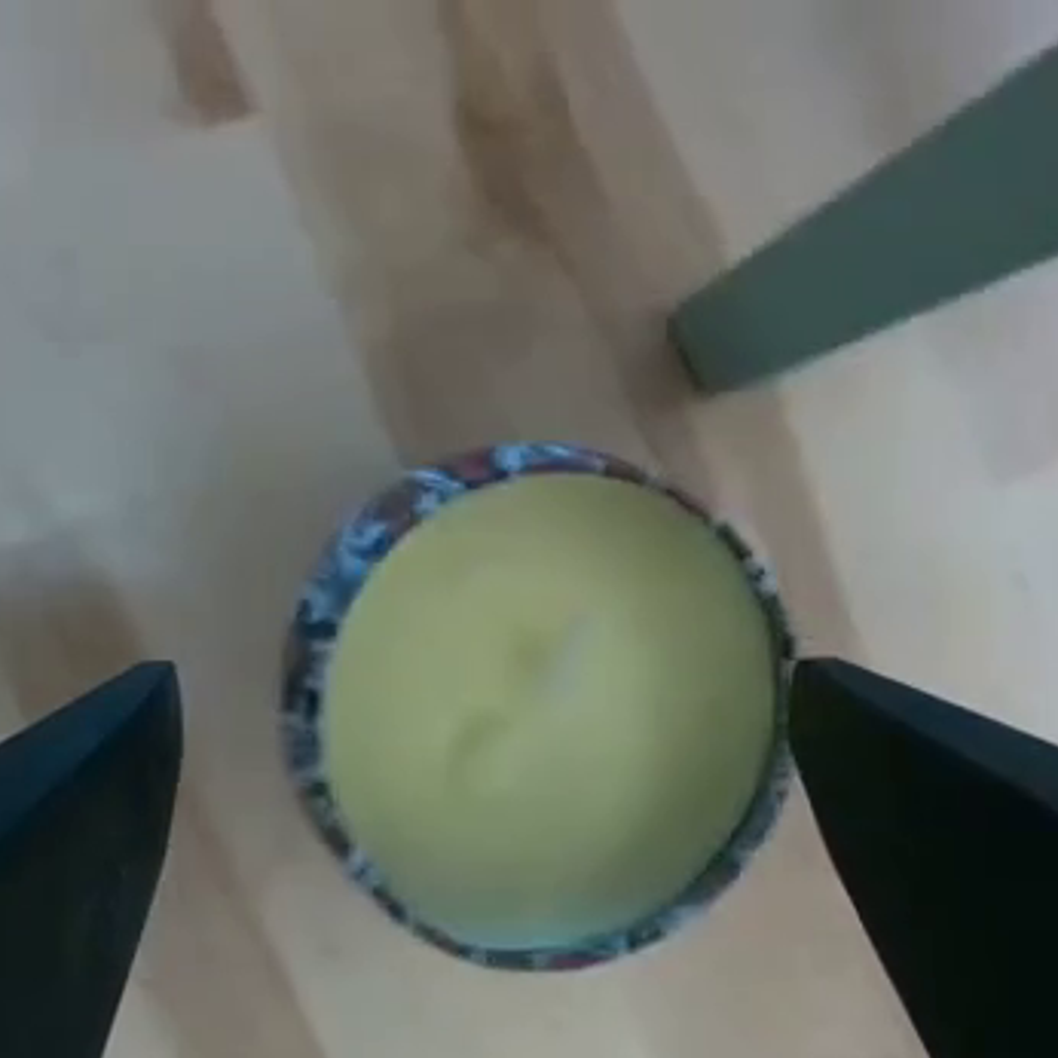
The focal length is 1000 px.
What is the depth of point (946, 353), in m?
0.16
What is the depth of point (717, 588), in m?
0.12
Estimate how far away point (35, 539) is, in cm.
13.6
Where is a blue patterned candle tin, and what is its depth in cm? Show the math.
Position in the image: (536, 720)
Edges: (536, 444), (536, 970)
Apparent span = 970 - 444 = 526 px
Actual span ≈ 5.9 cm
Depth = focal length · actual span / apparent span = 1000 · 5.9 / 526 = 11.2 cm
